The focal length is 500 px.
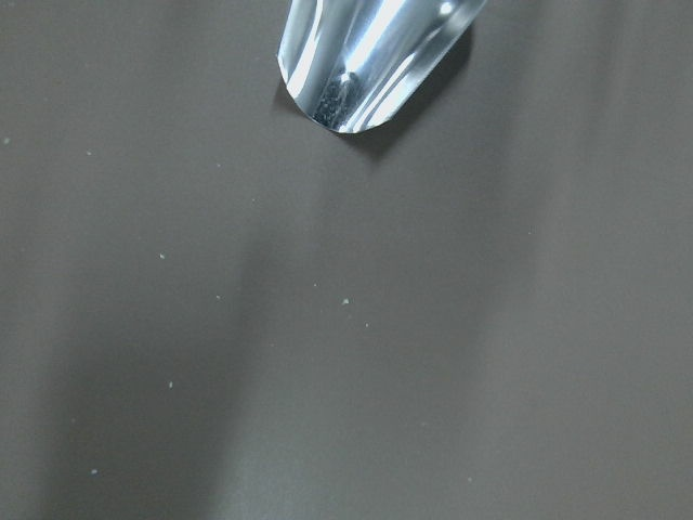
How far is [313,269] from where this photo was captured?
280 mm

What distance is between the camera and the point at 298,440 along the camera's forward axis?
0.275m

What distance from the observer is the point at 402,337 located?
0.282 m

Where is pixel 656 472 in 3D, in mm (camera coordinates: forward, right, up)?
(291, 180, -125)

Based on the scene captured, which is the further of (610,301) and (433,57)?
(610,301)

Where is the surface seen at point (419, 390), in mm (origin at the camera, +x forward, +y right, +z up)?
(282, 40, -74)

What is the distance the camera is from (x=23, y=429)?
0.865 feet

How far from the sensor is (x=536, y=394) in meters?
0.287

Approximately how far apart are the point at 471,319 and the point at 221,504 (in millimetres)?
171

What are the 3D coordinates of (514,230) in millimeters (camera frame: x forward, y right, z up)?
(290, 97, 16)

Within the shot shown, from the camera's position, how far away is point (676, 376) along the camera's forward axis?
0.294 metres

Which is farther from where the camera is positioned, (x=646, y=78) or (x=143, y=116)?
(x=646, y=78)

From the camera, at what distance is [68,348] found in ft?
0.878

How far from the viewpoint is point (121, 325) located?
10.64 inches

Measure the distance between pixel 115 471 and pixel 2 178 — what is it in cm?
16.9

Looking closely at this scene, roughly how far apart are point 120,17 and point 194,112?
67 millimetres

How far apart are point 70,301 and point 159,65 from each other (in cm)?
13.8

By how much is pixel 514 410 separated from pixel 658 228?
138mm

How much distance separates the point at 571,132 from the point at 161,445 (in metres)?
0.292

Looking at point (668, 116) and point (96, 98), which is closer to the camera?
point (96, 98)

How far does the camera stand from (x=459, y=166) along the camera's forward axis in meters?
0.289
